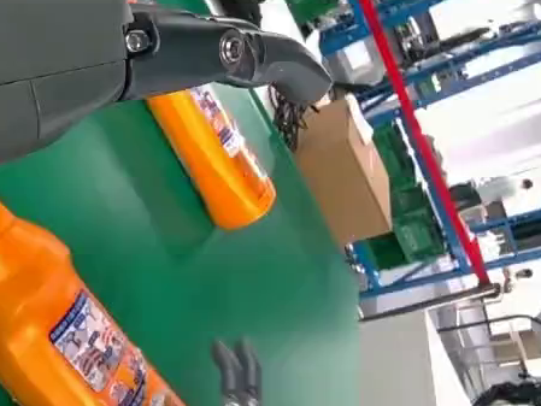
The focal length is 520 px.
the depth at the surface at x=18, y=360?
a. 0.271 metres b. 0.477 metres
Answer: a. 0.271 metres
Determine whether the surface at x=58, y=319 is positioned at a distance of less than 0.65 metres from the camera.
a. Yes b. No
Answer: a. Yes
